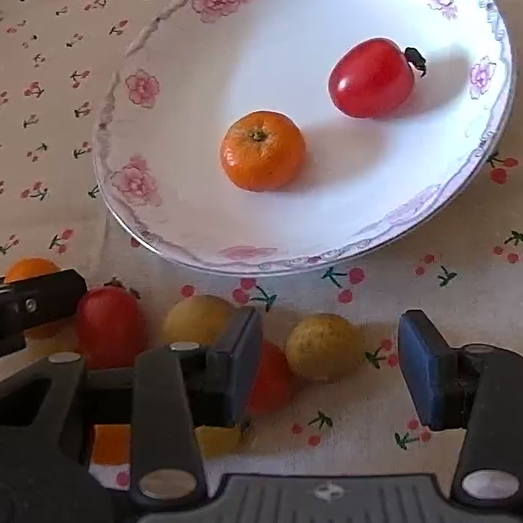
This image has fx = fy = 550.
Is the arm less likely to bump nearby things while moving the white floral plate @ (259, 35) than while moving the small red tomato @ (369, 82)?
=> no
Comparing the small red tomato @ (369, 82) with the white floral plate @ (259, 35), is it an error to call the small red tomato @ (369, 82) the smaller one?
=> no
